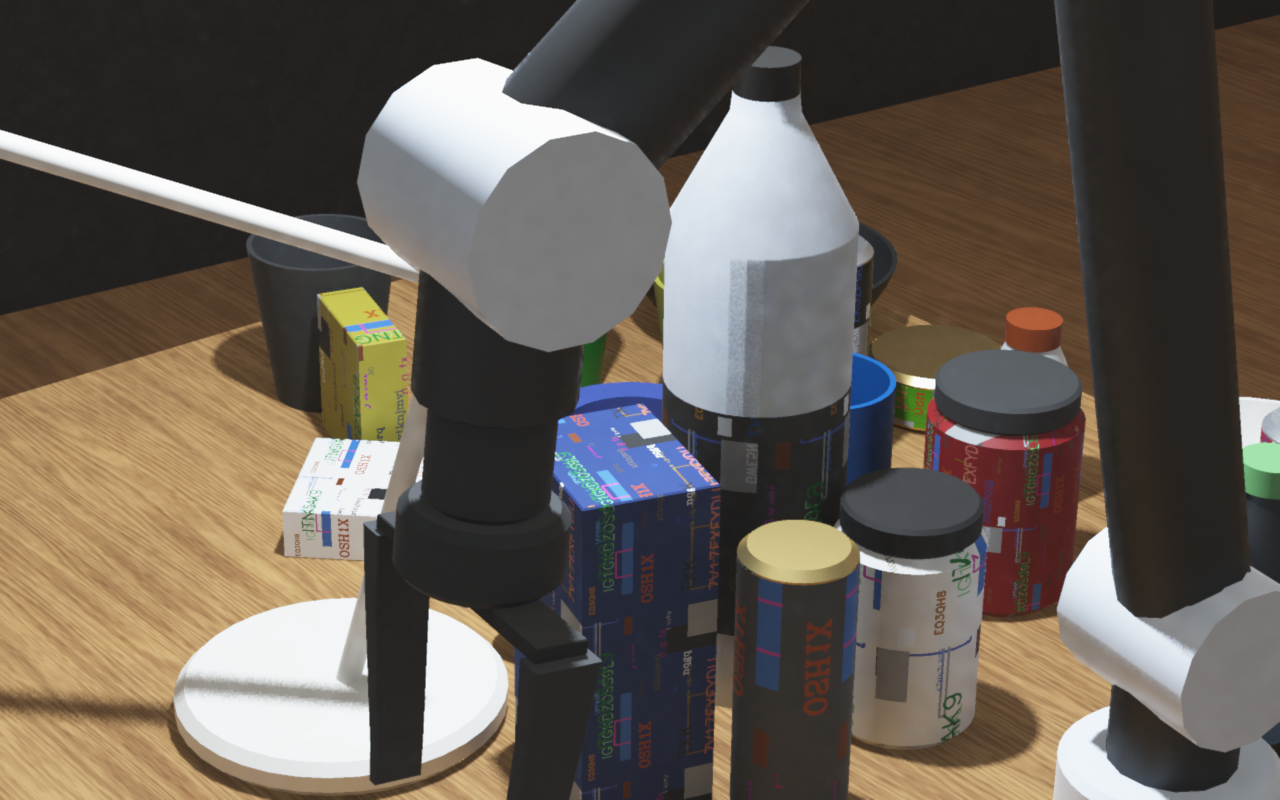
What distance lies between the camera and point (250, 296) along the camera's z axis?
4.018m

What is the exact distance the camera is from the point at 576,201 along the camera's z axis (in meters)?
0.877

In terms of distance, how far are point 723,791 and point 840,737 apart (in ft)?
0.243

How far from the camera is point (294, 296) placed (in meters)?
1.545

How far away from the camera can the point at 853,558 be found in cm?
116.4

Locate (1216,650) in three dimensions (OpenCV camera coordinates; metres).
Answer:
(0.238, 0.104, 1.129)

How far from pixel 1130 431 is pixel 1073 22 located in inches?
7.06

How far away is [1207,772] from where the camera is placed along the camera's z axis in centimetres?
117.7

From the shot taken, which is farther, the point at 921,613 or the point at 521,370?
the point at 921,613

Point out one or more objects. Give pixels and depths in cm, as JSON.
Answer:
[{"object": "jar", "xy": [915, 604], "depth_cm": 123.0}, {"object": "box", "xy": [640, 603], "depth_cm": 116.3}]

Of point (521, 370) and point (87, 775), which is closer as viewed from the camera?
point (521, 370)

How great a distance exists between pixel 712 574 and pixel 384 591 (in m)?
0.203

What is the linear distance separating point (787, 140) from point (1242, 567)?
10.64 inches

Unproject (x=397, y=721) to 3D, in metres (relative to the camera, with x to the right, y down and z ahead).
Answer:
(-0.092, 0.122, 1.032)

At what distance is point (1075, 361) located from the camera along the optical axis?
384.4 centimetres

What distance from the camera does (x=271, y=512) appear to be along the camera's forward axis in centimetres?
147.5

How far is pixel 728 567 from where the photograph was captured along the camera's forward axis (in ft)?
4.165

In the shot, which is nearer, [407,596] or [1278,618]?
[407,596]
